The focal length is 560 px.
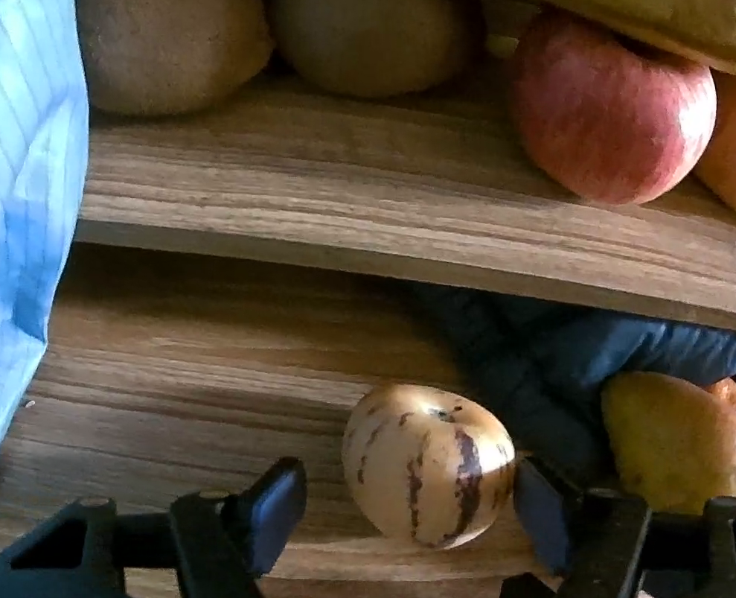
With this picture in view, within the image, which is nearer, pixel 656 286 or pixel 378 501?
pixel 378 501

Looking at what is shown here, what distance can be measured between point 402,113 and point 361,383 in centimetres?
9.9

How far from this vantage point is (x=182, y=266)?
22.1 cm

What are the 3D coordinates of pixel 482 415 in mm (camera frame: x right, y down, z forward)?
(29, 30, 137)

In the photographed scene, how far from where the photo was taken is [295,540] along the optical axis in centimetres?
17.8

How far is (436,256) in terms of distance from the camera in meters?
0.156

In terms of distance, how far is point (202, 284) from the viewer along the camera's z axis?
218 millimetres

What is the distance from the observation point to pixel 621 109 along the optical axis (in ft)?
0.404

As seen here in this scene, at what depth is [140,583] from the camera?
15.6cm

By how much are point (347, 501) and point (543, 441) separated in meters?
0.074

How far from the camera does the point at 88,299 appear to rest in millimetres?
210

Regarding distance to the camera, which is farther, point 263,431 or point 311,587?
point 263,431

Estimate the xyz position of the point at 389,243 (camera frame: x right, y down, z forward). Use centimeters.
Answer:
(0.6, -1.6, 15.6)

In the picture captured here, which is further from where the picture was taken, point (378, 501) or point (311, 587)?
point (311, 587)

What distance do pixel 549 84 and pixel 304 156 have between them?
0.076 metres

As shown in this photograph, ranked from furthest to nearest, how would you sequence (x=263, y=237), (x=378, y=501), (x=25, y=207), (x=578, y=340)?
(x=578, y=340)
(x=263, y=237)
(x=378, y=501)
(x=25, y=207)

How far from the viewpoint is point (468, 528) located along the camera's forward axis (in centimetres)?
12.4

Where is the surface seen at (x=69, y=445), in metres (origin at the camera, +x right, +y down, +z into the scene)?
(-0.115, 0.053, 0.183)

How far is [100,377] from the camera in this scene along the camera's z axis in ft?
0.644

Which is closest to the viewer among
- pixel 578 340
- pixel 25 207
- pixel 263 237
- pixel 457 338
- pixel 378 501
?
pixel 25 207

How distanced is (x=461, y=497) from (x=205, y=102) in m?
0.124

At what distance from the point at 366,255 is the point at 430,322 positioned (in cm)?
7.3

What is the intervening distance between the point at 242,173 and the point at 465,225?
68 millimetres
